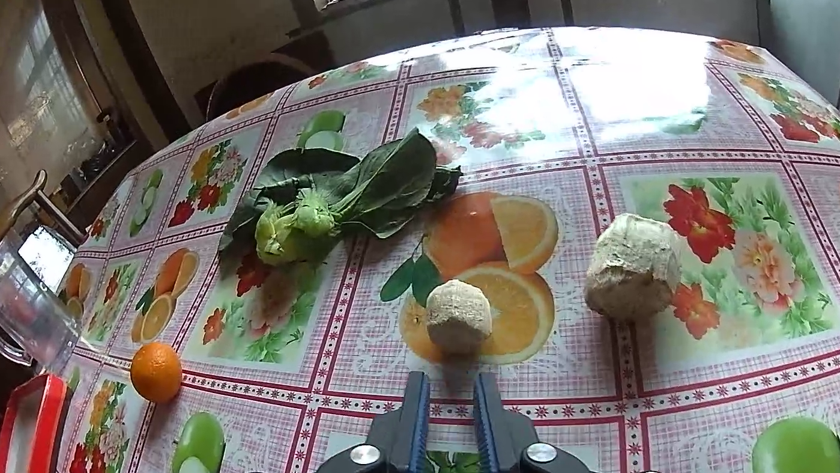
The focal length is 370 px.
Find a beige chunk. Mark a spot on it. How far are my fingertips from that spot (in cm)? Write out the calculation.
Where the fingertips would meet: at (450, 389), depth ≈ 12.9 cm
Beige chunk: at (459, 309), depth ≈ 13.0 cm
Forward = object depth − fingertip depth = 13.0 − 12.9 = 0.1 cm
Right of the fingertips ≈ 0.3 cm
Down from the fingertips ≈ -2.9 cm
Straight-line distance = √(forward² + right² + down²) = √(0.1² + 0.3² + (-2.9)²) = 2.9 cm
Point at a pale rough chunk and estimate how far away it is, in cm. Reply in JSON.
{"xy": [633, 276], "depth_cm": 11.0}
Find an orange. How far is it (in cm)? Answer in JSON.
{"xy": [155, 366], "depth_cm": 14.8}
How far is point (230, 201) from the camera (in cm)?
26.1
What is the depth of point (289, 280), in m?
0.194
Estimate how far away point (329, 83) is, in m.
0.292
